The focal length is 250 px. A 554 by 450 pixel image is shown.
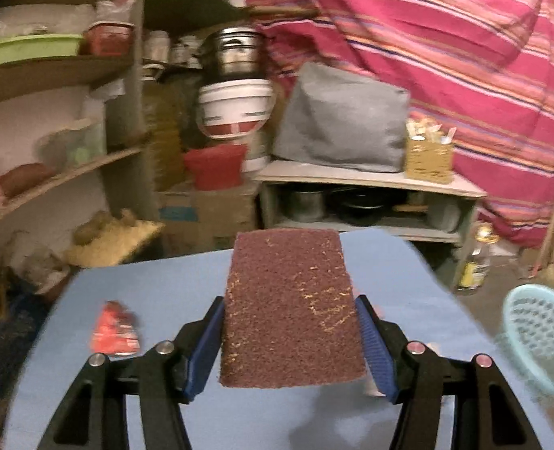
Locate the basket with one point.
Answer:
(547, 340)

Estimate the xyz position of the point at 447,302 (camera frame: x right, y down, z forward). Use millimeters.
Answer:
(263, 118, 306)

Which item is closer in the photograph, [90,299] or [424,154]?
[90,299]

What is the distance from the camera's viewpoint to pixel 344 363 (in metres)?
0.086

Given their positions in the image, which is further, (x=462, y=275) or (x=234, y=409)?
(x=462, y=275)

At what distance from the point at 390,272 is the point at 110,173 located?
908 mm

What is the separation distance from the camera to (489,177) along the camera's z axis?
2.825 ft

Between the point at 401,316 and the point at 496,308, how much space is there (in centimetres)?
103.5

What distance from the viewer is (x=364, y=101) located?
0.691 metres

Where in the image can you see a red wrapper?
(113,328)

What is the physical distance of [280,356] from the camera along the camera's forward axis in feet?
0.295

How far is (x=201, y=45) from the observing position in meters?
0.770

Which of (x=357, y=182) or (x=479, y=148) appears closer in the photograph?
(x=357, y=182)

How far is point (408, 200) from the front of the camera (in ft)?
2.903

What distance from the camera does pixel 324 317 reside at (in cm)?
10.1

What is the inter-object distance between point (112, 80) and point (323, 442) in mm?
990

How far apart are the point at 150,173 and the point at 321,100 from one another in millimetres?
599

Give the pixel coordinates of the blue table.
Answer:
(167, 284)

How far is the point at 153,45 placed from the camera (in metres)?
0.734

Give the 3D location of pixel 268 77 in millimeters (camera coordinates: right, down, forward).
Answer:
(-40, -621, 916)
